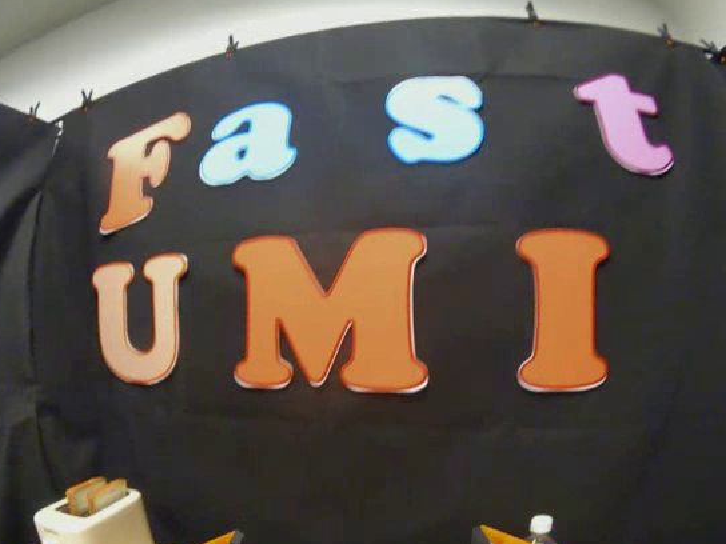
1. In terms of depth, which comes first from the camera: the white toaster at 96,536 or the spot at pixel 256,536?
The white toaster at 96,536 is in front.
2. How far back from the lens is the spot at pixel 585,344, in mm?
It's about 622 millimetres away.
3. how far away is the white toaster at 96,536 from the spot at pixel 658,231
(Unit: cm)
Estimated: 107.1 centimetres.
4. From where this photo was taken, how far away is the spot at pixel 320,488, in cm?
It's roughly 65.2 centimetres from the lens.
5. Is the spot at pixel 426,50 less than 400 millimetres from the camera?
no
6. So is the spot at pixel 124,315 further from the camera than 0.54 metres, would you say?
yes
